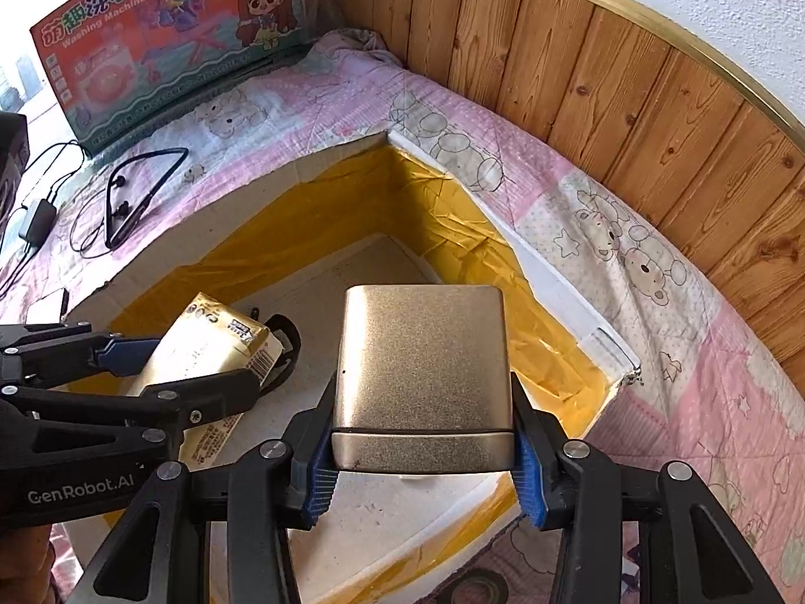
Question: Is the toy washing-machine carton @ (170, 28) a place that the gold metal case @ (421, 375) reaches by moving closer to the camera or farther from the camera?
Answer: Farther.

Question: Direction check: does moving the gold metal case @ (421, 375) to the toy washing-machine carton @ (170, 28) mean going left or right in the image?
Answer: Left.

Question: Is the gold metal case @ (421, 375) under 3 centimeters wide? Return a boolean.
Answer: False

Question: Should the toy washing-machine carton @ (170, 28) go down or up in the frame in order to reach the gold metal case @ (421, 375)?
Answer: Down.

